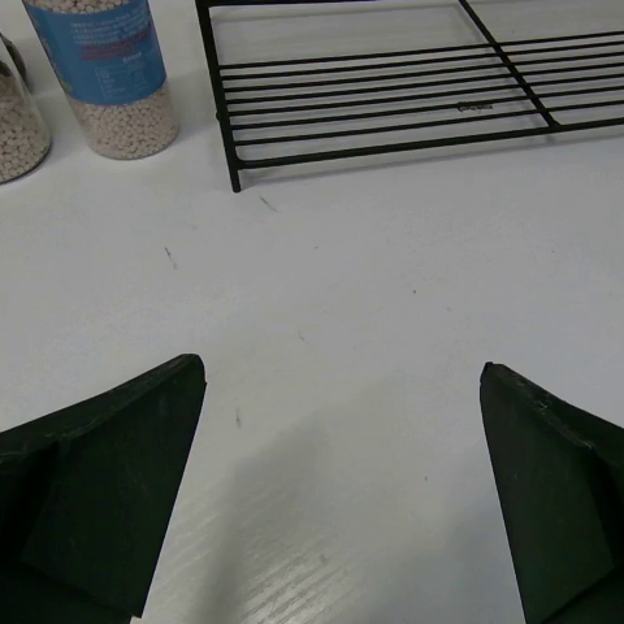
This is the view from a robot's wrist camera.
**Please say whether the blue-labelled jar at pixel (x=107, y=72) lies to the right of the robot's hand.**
Nope.

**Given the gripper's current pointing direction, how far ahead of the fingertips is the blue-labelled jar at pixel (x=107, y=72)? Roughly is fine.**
Close to 19cm.

